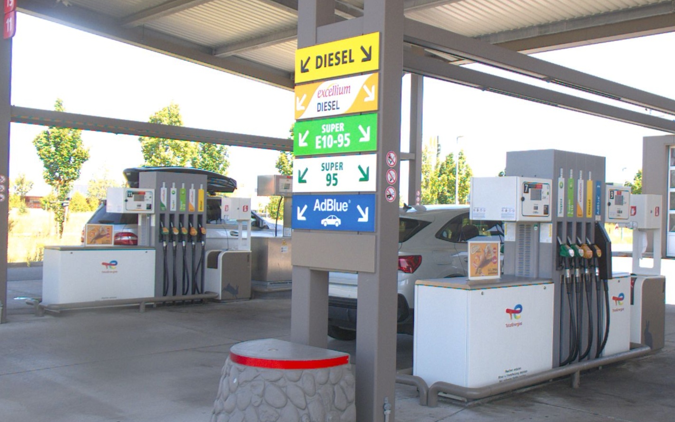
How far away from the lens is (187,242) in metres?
12.1

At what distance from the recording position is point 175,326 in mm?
10046

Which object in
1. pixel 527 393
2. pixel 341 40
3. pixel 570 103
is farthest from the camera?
pixel 570 103

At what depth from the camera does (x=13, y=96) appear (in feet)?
33.8

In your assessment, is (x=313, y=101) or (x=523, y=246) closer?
(x=313, y=101)

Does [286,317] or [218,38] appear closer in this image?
[286,317]

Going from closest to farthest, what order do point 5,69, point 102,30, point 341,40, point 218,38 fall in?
point 341,40 < point 5,69 < point 102,30 < point 218,38

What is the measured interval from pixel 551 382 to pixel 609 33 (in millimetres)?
9145

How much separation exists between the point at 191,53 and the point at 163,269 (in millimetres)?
7956

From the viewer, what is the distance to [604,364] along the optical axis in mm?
6699

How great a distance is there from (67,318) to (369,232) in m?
6.94

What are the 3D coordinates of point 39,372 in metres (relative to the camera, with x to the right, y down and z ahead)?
(-2.78, 1.44, 7.37)

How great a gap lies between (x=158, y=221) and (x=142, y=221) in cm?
48

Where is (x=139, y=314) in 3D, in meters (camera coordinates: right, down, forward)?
(-2.84, 1.41, 11.23)

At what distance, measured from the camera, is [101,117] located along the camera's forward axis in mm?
11063

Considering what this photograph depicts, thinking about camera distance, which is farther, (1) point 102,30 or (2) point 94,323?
(1) point 102,30

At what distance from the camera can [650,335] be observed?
8.91m

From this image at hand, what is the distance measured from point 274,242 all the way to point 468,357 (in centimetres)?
777

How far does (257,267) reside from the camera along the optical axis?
1356 centimetres

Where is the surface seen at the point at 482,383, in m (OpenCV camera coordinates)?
(1.12, 1.28, 5.91)

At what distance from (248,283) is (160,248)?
176cm

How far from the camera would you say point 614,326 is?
723cm

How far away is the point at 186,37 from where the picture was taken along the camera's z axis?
1837cm
